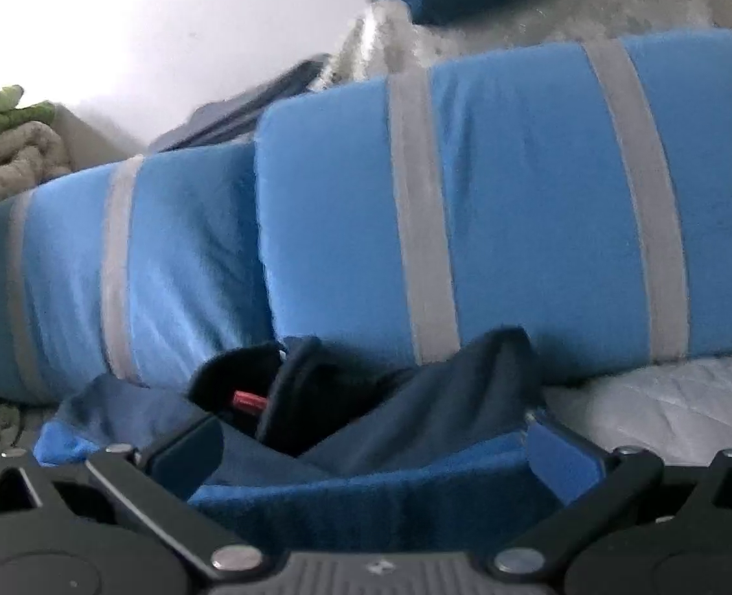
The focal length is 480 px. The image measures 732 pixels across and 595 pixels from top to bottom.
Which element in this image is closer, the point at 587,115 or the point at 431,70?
the point at 587,115

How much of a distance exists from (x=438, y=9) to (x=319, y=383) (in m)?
0.431

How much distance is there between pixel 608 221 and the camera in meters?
0.379

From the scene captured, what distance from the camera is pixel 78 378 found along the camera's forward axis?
1.805ft

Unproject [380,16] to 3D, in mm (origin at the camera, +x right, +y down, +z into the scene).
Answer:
(17, -354, 533)

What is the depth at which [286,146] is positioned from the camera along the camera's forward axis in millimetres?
488

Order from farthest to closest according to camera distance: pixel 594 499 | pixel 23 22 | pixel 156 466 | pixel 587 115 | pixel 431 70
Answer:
pixel 23 22
pixel 431 70
pixel 587 115
pixel 156 466
pixel 594 499

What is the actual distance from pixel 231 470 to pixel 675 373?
1.222 ft

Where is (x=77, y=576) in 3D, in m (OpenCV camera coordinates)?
(-0.037, 0.035, 0.045)

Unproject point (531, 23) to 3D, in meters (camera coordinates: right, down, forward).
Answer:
(0.194, -0.327, 0.481)

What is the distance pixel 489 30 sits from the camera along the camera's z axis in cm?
49.8

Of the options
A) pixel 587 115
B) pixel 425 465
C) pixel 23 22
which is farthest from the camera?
pixel 23 22

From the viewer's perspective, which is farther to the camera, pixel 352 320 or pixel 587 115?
pixel 352 320

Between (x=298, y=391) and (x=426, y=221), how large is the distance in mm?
188

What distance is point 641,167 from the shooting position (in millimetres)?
366

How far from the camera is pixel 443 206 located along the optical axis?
16.76 inches

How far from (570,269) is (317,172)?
0.856 ft

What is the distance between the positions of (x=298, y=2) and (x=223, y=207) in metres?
0.456

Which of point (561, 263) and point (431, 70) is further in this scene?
point (431, 70)

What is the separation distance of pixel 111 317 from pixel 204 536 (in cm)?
54.5

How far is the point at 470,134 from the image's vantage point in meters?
0.417

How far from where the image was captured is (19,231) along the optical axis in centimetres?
56.1

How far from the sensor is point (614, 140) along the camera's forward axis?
0.374 m
